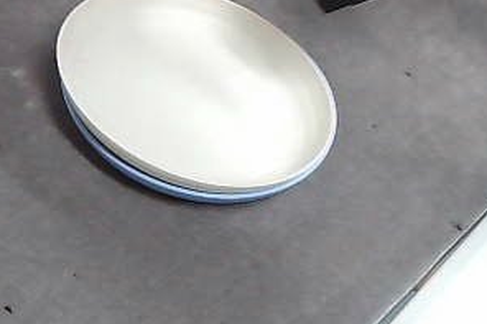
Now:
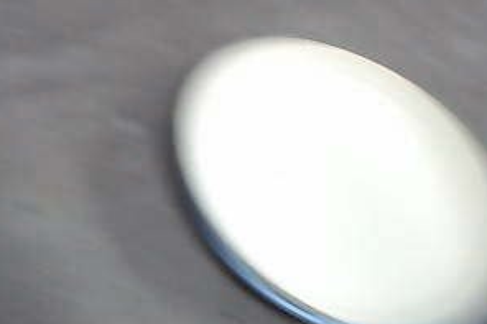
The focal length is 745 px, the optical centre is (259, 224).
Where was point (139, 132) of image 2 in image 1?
out of view
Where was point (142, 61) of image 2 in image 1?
out of view
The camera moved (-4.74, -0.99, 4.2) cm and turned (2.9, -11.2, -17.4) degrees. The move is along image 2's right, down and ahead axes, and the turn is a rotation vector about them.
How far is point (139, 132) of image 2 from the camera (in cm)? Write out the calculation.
Same point in image 1: out of view, so can't triangulate
Depth by eye ≈ 46.0 cm
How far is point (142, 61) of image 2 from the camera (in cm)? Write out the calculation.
Same point in image 1: out of view, so can't triangulate
Depth by eye ≈ 49.4 cm
